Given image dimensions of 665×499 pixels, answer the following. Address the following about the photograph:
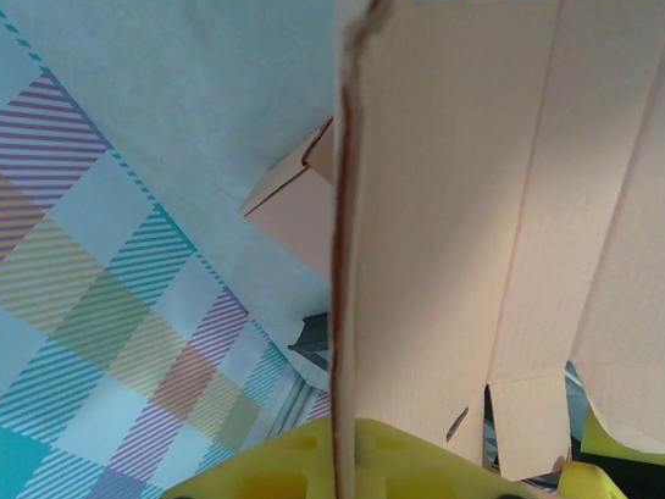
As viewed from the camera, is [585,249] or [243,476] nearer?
[243,476]

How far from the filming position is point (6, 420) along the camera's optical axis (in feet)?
1.470

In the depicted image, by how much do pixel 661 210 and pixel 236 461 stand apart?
0.147m

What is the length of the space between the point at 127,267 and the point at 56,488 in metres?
0.250

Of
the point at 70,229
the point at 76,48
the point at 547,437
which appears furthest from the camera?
the point at 70,229

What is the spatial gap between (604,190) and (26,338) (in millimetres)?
491

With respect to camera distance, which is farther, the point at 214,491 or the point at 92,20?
the point at 92,20

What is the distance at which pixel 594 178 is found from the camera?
144mm

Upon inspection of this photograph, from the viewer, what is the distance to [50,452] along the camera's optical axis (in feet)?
1.627

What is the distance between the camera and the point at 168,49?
12.08 inches

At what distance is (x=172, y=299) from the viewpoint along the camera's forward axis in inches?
23.69

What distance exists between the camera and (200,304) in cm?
64.9

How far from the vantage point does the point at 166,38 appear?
29.9 centimetres

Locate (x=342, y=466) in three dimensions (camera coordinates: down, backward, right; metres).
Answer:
(0.032, -0.070, 0.001)

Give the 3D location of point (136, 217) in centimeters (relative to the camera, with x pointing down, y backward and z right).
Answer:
(-3.5, -52.9, -21.6)

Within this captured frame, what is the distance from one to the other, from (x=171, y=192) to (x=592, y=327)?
402 mm

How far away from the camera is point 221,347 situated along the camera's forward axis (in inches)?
27.75

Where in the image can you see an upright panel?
(439, 214)
